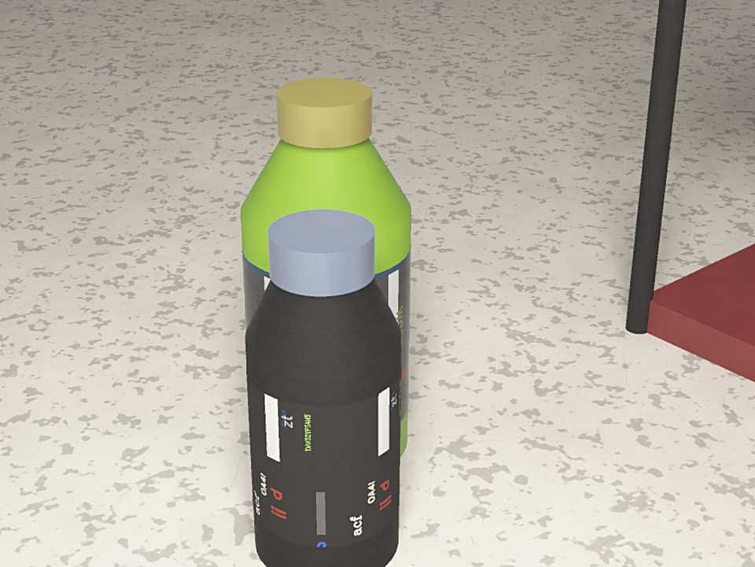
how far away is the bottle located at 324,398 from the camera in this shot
35.1 cm
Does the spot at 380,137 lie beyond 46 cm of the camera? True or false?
true
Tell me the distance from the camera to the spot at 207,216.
62.8 cm
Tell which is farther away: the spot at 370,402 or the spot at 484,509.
the spot at 484,509
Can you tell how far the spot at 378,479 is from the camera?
37.1 cm
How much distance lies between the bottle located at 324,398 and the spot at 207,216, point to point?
29.3 cm
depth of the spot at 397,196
40.4 cm
